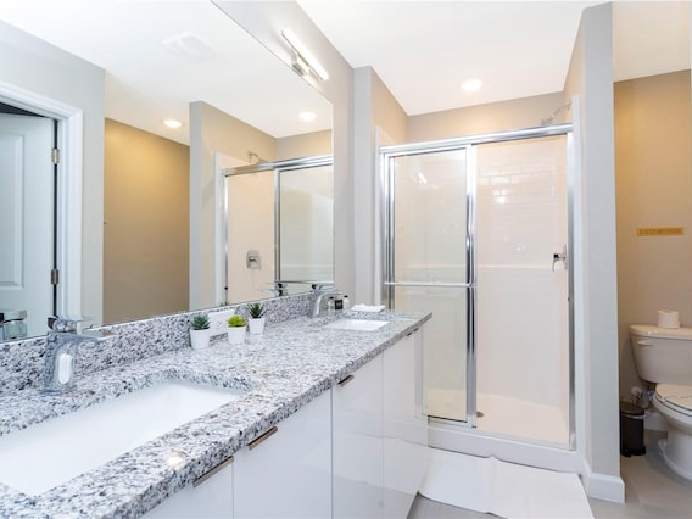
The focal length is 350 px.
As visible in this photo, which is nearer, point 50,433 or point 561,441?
point 50,433

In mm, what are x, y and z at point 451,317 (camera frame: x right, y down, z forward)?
(763, 419, 2516)

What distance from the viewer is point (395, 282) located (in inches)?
99.0

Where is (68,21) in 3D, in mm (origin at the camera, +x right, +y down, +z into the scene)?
(-699, -601, 909)

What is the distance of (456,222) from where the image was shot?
8.18 feet

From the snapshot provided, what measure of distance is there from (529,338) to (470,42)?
7.41 ft

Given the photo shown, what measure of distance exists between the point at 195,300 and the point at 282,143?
932 mm

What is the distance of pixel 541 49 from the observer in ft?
7.06

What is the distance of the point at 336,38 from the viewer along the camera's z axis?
2.08 m

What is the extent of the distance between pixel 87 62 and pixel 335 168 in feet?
4.49

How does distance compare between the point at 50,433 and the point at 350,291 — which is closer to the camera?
the point at 50,433

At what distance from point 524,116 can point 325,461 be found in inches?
117

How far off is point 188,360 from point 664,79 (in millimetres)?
3426

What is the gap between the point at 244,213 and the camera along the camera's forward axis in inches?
62.9

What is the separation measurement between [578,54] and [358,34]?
127 centimetres

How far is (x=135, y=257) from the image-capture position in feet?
3.64

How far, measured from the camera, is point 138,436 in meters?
0.82

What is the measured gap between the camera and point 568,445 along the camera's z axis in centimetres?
203

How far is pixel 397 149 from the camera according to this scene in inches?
97.1

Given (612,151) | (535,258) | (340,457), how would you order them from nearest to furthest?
(340,457), (612,151), (535,258)

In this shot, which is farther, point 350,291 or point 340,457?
point 350,291

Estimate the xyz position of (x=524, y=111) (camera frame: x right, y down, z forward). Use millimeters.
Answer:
(1461, -1207, 2833)

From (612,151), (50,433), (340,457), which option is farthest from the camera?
(612,151)
